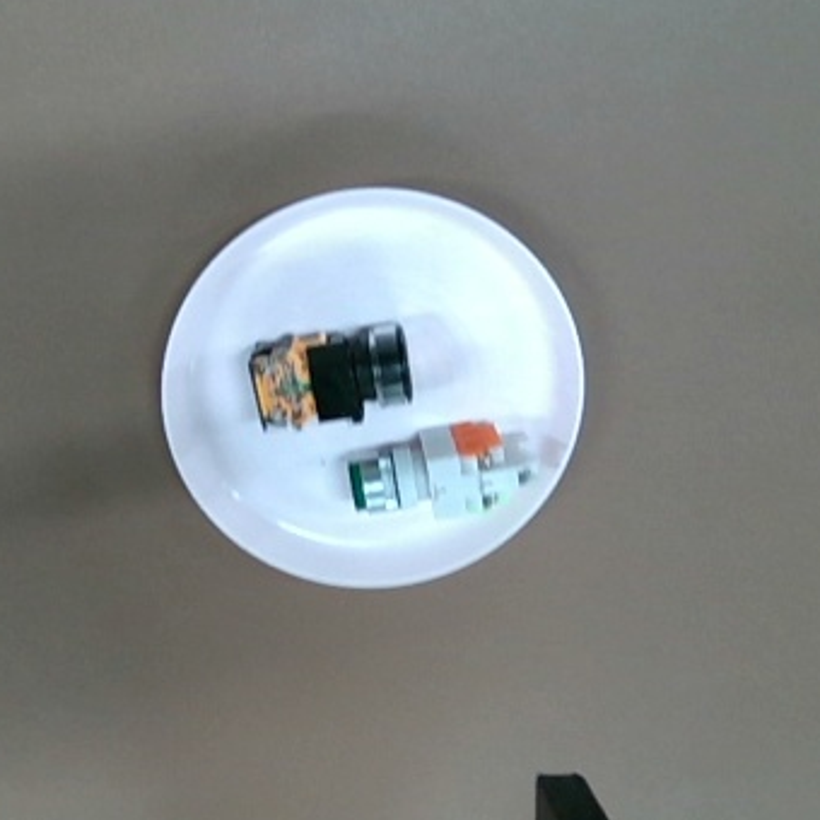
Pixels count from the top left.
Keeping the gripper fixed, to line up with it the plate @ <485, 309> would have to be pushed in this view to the left.
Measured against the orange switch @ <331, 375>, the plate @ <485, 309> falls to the right in the image.
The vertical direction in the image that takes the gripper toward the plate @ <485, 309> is up.
